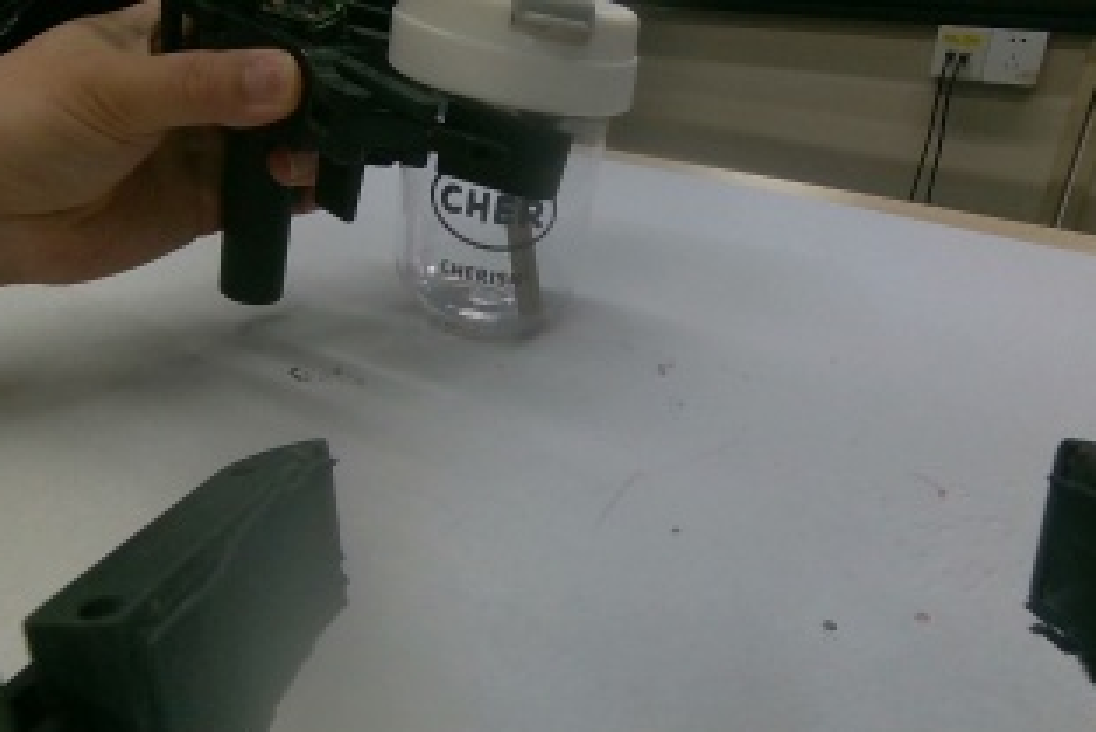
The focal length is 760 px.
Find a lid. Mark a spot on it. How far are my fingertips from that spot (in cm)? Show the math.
Where the fingertips would meet: at (678, 478), depth ≈ 11.2 cm
Lid: at (519, 54), depth ≈ 22.7 cm
Ahead = object depth - fingertip depth = 22.7 - 11.2 = 11.5 cm
Right of the fingertips ≈ -3.8 cm
Down from the fingertips ≈ -11.8 cm
Distance = √(ahead² + right² + down²) = √(11.5² + (-3.8)² + (-11.8)²) = 16.9 cm
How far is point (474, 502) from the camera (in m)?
0.211
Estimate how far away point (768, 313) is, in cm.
31.6
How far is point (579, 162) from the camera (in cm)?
26.5
